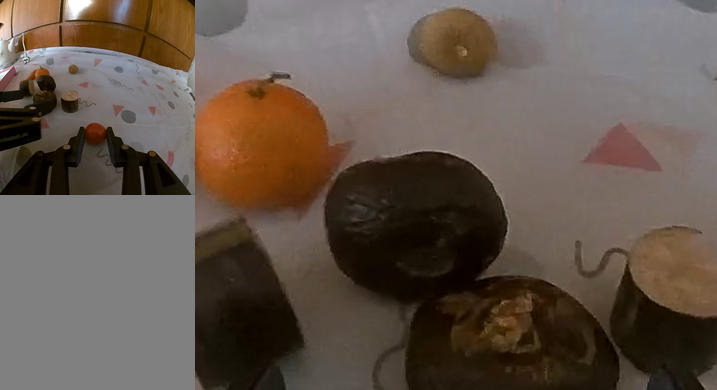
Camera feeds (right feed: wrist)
the small brown fruit at <453, 41> width (real) = 3.5 centimetres.
lens-to-dark wrinkled fruit at <508, 387> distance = 11.1 centimetres.
